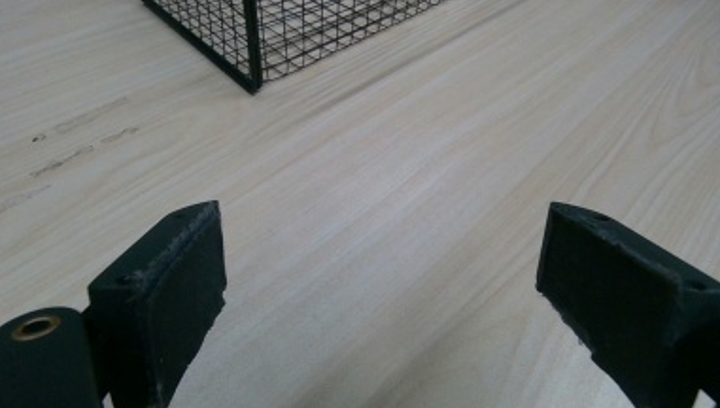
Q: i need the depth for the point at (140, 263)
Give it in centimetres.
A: About 6.9 cm.
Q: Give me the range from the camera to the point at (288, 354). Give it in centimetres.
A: About 15.1 cm.
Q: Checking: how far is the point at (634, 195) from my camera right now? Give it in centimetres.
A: About 21.0 cm.
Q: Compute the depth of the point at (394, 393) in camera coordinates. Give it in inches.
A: About 5.7 in.
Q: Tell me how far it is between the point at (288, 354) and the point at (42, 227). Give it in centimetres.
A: About 12.5 cm.
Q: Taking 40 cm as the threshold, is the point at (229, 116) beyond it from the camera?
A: No.
